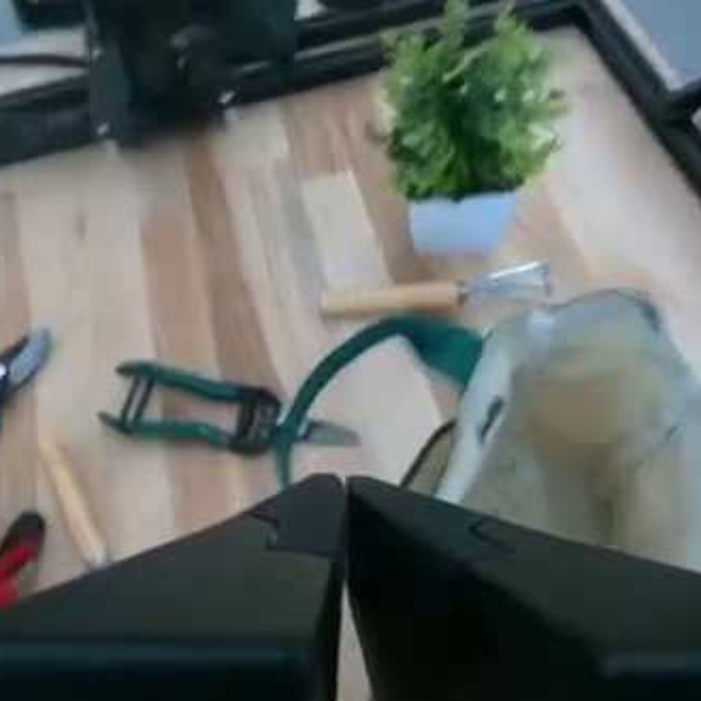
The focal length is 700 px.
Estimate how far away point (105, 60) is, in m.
0.61
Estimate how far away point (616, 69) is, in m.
0.56
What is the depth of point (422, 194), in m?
0.42
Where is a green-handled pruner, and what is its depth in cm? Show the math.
Position in the image: (250, 439)
Edges: (184, 441), (199, 376)
Size in the image = sqrt((199 - 184)^2 + (441 - 376)^2) = 67 px
Real size ≈ 4.5 cm
Depth = focal length * real size / size in the image = 700 * 4.5 / 67 = 47.0 cm
